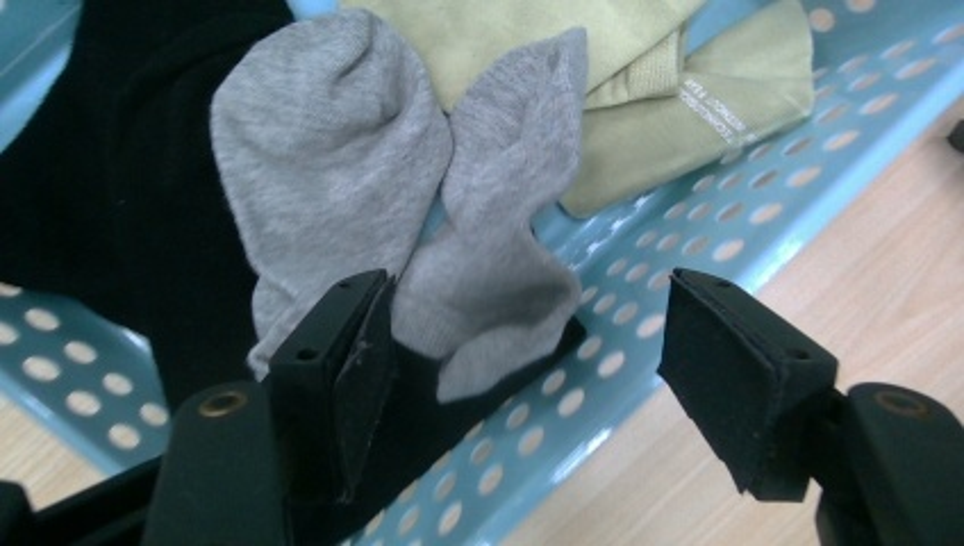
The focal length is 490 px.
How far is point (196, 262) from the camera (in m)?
0.166
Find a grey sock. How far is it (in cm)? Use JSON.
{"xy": [333, 135], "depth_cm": 14.9}
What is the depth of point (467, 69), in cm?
17.7
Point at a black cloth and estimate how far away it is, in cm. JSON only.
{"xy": [119, 233], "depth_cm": 15.8}
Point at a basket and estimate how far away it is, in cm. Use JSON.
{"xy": [724, 224], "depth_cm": 14.6}
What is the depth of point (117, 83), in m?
0.155
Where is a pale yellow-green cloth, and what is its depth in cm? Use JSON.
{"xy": [651, 139], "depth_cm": 17.6}
